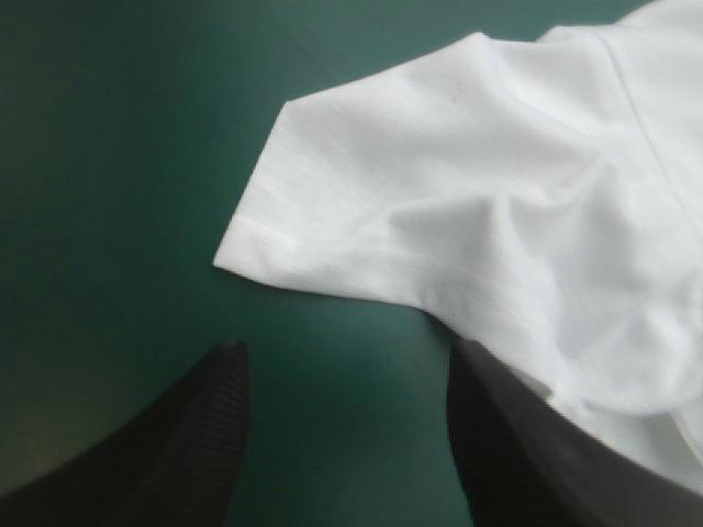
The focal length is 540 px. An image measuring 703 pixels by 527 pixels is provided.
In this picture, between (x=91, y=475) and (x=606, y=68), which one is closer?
(x=91, y=475)

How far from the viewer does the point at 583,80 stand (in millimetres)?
217

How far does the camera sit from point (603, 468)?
0.233 ft

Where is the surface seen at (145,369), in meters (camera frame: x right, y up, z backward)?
(-0.070, -0.046, -0.189)

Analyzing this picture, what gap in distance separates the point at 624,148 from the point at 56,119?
21.7cm

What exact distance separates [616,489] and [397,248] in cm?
13.9

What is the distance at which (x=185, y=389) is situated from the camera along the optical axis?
0.093 metres

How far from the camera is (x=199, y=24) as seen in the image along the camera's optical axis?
0.709 ft

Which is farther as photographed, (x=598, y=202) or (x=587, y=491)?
(x=598, y=202)

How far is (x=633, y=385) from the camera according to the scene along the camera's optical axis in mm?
197

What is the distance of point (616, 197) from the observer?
0.209 metres

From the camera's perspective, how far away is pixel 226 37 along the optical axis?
0.709 ft

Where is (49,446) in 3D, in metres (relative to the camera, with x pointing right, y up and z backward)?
(-0.098, -0.070, -0.182)

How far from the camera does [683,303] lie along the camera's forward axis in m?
0.203

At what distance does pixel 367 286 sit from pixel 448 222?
0.040m

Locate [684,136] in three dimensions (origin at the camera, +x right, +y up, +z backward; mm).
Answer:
(134, 40, -217)

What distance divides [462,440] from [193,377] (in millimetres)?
53

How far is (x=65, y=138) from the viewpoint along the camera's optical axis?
0.202 m

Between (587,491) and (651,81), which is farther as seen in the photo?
(651,81)

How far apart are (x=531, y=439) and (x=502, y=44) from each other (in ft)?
0.581

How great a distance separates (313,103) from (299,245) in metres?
0.057
